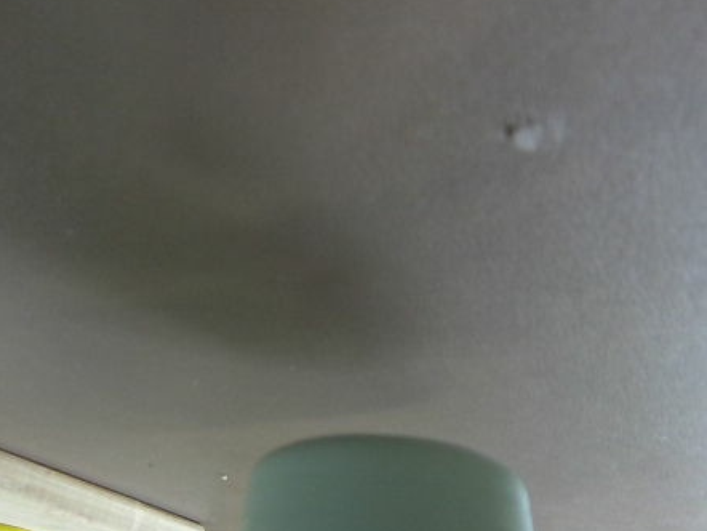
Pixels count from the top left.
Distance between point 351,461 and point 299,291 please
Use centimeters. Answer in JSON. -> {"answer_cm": 3.3}
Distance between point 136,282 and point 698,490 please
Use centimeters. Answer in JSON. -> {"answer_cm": 17.7}
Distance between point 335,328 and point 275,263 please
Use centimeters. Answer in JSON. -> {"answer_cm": 2.7}
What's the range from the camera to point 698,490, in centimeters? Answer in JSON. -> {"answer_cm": 22.4}
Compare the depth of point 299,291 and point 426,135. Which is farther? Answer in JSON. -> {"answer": "point 299,291"}
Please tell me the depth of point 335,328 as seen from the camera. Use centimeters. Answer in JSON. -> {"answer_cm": 15.3}
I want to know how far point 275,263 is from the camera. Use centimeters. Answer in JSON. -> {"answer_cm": 13.2}
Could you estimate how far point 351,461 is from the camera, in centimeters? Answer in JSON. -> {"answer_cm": 13.3}
